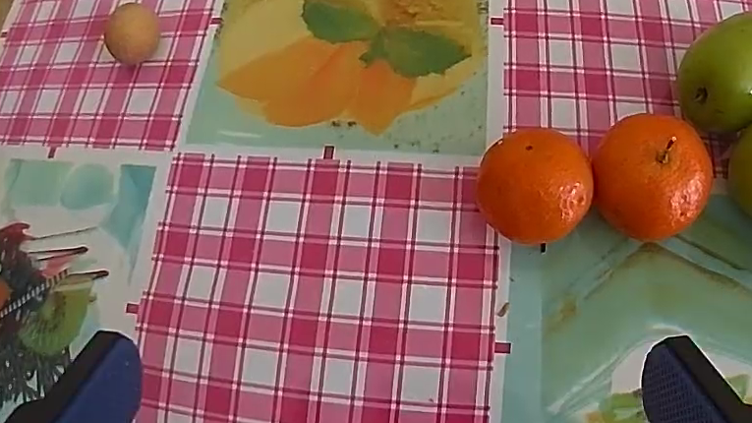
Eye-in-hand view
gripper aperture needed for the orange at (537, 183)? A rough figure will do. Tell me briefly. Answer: Roughly 36 mm.
